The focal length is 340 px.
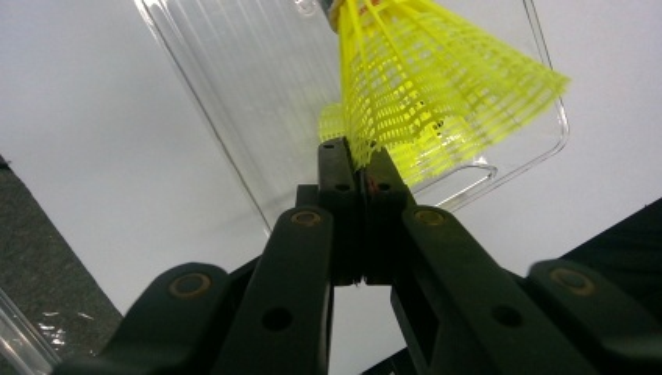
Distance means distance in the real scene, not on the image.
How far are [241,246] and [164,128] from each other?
8.7 cm

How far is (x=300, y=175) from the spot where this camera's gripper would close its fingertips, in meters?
0.120

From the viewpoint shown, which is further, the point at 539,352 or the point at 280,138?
the point at 280,138

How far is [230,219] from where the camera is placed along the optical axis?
22.0 cm

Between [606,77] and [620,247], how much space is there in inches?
9.17

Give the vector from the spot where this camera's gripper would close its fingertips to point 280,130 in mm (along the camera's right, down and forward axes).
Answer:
(-37, -32, 108)

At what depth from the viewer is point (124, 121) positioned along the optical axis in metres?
0.197

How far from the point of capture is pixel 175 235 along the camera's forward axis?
216 mm

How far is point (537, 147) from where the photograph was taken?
0.258 m

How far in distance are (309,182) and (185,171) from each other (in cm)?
7.8

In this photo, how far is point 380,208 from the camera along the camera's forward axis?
0.086 m

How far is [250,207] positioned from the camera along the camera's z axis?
22.2cm

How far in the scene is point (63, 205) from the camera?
0.200 meters

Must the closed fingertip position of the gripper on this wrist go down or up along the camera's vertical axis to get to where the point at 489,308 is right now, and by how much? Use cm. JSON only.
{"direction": "down", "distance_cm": 2.4}

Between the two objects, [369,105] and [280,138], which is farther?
[280,138]

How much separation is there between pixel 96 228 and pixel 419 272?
211 millimetres

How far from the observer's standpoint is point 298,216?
0.081 m

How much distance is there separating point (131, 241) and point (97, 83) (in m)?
0.095

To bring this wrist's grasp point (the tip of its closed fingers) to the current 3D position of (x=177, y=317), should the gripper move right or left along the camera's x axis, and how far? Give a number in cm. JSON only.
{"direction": "left", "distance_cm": 2.9}

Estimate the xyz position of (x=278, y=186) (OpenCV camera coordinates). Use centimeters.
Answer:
(-3.5, -0.1, 22.3)

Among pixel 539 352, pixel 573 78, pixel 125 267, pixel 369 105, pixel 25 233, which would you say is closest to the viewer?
pixel 539 352

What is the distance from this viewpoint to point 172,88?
7.82 inches

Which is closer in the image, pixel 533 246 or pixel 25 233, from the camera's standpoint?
pixel 533 246

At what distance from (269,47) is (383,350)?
23.3cm

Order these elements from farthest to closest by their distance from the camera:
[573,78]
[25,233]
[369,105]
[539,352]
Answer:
[25,233]
[573,78]
[369,105]
[539,352]

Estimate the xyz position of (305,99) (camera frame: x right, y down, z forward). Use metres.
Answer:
(-0.017, -0.056, 0.215)

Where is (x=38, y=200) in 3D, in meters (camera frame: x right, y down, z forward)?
(-0.172, 0.008, 0.197)
